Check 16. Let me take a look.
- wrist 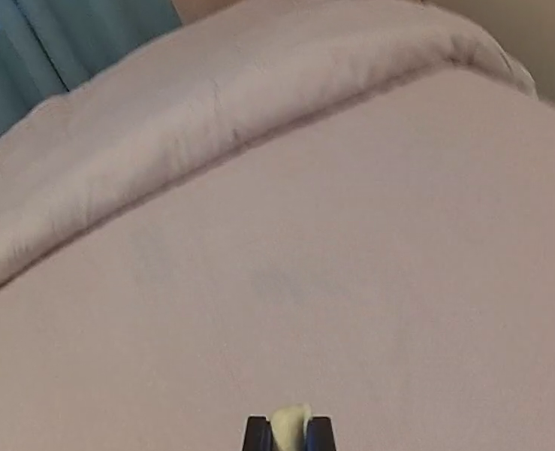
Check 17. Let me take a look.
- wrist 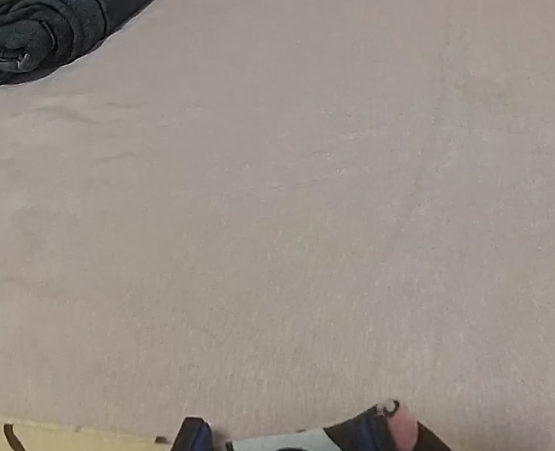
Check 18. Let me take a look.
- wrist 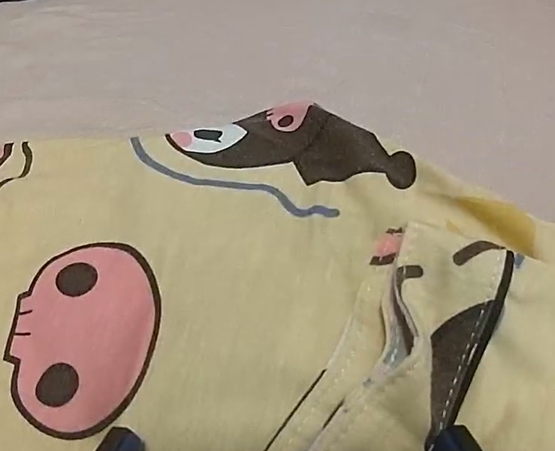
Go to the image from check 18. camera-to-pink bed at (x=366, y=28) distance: 27 cm
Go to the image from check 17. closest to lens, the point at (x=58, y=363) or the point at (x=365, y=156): the point at (x=58, y=363)
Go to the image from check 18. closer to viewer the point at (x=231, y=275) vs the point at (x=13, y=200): the point at (x=231, y=275)
